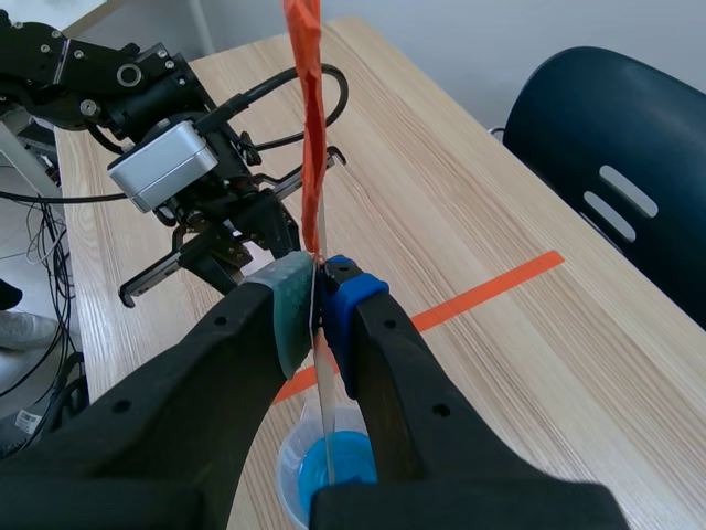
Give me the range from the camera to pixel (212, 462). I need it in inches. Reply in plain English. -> In this image, the depth of pixel (212, 462) is roughly 3.1 inches.
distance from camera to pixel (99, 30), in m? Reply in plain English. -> In this image, the depth of pixel (99, 30) is roughly 1.146 metres.
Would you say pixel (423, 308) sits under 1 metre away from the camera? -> Yes.
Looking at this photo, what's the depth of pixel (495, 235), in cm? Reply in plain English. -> Along the camera's viewing axis, pixel (495, 235) is 53.0 centimetres out.
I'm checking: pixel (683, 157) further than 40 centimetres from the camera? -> Yes.
